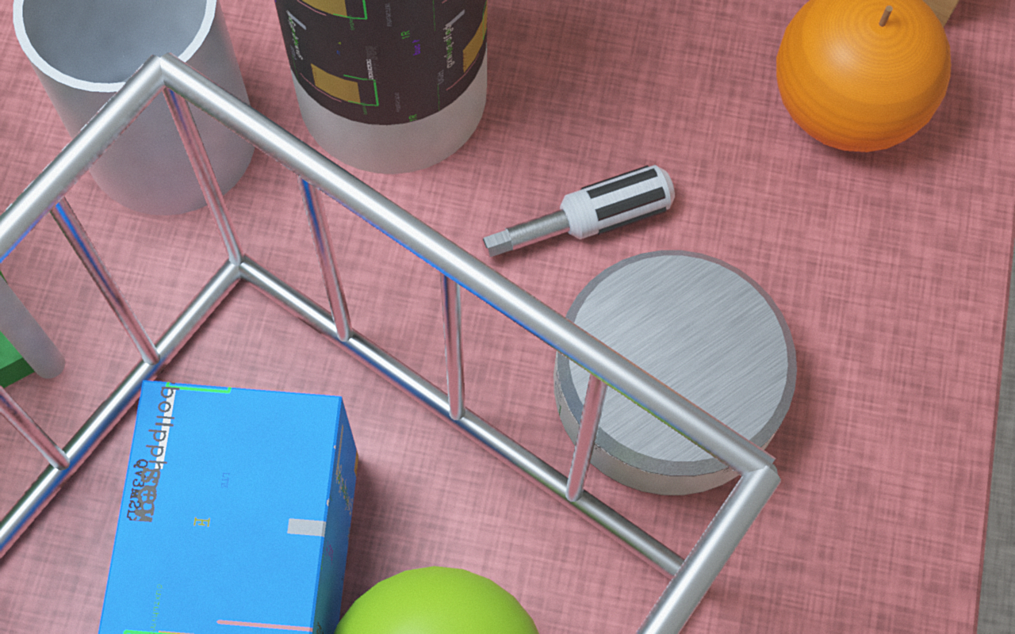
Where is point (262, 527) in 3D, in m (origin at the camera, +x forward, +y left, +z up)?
(0.459, 0.076, -0.065)

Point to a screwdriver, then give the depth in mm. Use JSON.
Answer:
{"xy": [592, 210], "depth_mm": 559}

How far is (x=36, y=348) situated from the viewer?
52.3 cm

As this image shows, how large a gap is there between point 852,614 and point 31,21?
352mm

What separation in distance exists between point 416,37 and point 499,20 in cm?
12.1

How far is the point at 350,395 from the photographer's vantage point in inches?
21.63

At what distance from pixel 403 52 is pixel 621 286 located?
0.370 feet

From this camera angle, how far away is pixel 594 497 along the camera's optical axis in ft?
1.732

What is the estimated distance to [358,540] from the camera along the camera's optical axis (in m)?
0.530

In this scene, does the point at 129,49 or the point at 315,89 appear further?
the point at 129,49

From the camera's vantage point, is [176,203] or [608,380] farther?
[176,203]

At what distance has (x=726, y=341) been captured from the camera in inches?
20.55

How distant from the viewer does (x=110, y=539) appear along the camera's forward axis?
528 millimetres

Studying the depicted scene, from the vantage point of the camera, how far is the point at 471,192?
0.581 metres

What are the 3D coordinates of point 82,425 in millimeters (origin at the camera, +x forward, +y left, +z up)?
(534, 153, -39)

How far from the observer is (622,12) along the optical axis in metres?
0.612

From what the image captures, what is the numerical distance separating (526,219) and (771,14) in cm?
13.9

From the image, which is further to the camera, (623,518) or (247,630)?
(623,518)
